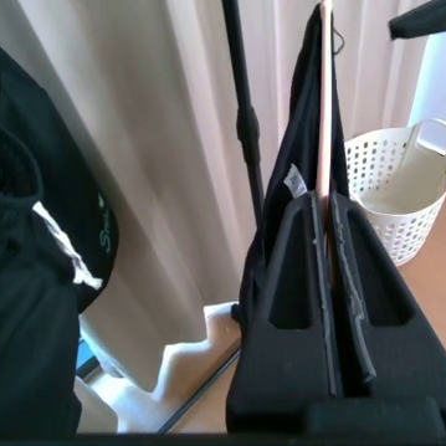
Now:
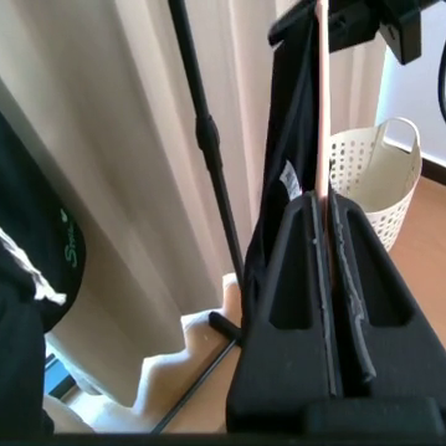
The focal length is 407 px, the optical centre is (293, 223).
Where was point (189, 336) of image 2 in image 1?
[211, 326]
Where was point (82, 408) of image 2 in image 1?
[104, 389]
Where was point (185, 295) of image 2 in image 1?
[210, 285]
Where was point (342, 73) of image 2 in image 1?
[379, 71]
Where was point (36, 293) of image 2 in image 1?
[75, 277]
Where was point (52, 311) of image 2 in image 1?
[87, 294]
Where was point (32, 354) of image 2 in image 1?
[67, 336]
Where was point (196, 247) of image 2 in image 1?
[224, 239]
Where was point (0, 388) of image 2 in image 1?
[38, 368]
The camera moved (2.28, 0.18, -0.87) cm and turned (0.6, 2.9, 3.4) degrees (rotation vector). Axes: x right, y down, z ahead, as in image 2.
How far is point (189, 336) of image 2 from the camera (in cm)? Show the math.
In image 1: (211, 326)
Lens distortion: small
With the camera's turn undone = (211, 326) rotated by (-0.6, -2.9, -3.4) degrees = (196, 337)
Parallax in x = 196 − 189 = 7 px, too small to triangulate
Depth ≈ 125.5 cm
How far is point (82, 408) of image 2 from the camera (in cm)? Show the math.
In image 1: (104, 389)
Lens distortion: small
With the camera's turn undone = (104, 389) rotated by (-0.6, -2.9, -3.4) degrees = (88, 410)
Parallax in x = 88 − 82 = 6 px, too small to triangulate
Depth ≈ 112.2 cm
